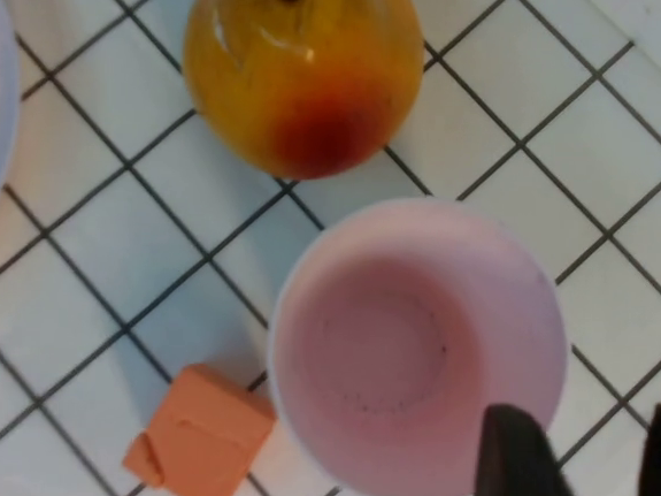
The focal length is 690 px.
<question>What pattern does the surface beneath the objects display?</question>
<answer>The surface displays a grid of dark lines on a white background.</answer>
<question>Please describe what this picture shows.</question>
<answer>The picture shows a pink cup, a shiny yellow and red rounded object resembling a fruit, and an orange block-like object on a white surface with dark grid lines, with dark gripper tips at the lower right.</answer>
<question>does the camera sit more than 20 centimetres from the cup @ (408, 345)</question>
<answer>Yes.</answer>
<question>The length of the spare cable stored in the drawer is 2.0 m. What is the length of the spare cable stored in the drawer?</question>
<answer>2.0 m</answer>
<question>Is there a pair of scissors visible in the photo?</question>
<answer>No, there is no pair of scissors visible.</answer>
